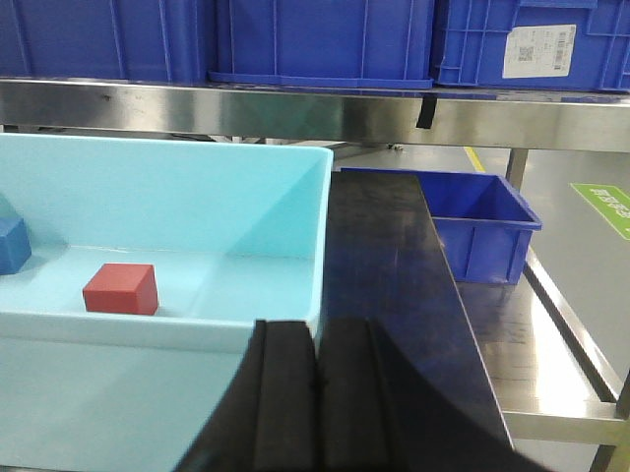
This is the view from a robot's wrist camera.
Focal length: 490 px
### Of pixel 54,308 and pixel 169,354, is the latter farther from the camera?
No.

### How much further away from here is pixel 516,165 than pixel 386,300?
Around 111.5 centimetres.

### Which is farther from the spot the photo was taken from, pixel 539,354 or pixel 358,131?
Pixel 539,354.

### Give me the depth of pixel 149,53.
Around 66.3 centimetres.

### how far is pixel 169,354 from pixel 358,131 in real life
Around 47.2 centimetres.

